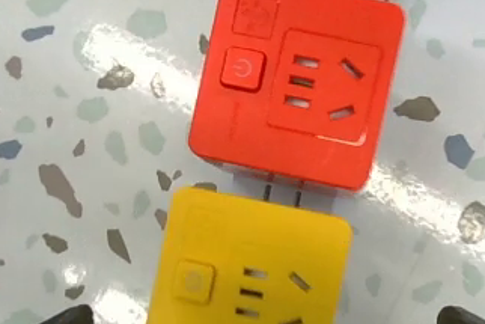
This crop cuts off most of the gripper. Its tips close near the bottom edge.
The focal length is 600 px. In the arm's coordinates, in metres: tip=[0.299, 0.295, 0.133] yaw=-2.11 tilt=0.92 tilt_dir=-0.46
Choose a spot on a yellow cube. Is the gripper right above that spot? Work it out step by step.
Yellow cube: pixel (246, 290)
Where the gripper would land: (278, 311)
Offset right in the picture ≈ -0.011 m
Offset up in the picture ≈ 0.006 m
Picture right, in the arm's axes = (cos(yaw), sin(yaw)) = (cos(-2.11), sin(-2.11)) = (-0.513, -0.858)
Picture up, in the arm's axes = (-sin(yaw), cos(yaw)) = (0.858, -0.513)
Move = offset right × picture right + offset up × picture up = -0.011 × (-0.513, -0.858) + 0.006 × (0.858, -0.513) = (0.011, 0.006) m
Target = tip + move = (0.299, 0.295) + (0.011, 0.006) = (0.310, 0.301) m
Length of the move = √(0.011² + 0.006²) = 0.013 m
Lined up (within 0.02 m)? 0.013 < 0.02, so yes
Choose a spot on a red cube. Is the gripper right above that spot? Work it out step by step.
Red cube: pixel (297, 82)
Where the gripper would land: (278, 311)
Offset right in the picture ≈ 0.006 m
Offset up in the picture ≈ 0.072 m
Picture right, in the arm's axes = (cos(yaw), sin(yaw)) = (cos(-2.11), sin(-2.11)) = (-0.513, -0.858)
Picture up, in the arm's axes = (-sin(yaw), cos(yaw)) = (0.858, -0.513)
Move = offset right × picture right + offset up × picture up = 0.006 × (-0.513, -0.858) + 0.072 × (0.858, -0.513) = (0.059, -0.042) m
Target = tip + move = (0.299, 0.295) + (0.059, -0.042) = (0.358, 0.253) m
Length of the move = √(0.059² + (-0.042)²) = 0.072 m
Lined up (within 0.02 m)? 0.072 ≥ 0.02, so no
